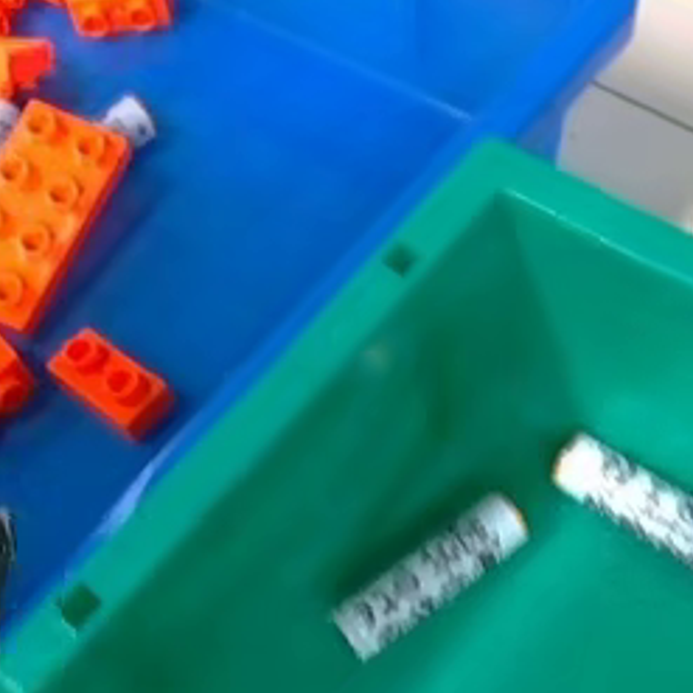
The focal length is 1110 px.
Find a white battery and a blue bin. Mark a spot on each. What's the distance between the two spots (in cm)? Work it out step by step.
White battery: pixel (419, 584), depth ≈ 23.6 cm
Blue bin: pixel (374, 23), depth ≈ 29.8 cm
Offset across the image ≈ 14.5 cm
Depth offset = 29.8 - 23.6 = 6.2 cm
Total distance = √(offset across the image² + depth offset²) = √(14.5² + 6.2²) = 15.8 cm
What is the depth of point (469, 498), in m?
0.247
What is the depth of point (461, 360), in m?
0.225
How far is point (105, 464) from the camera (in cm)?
26.7
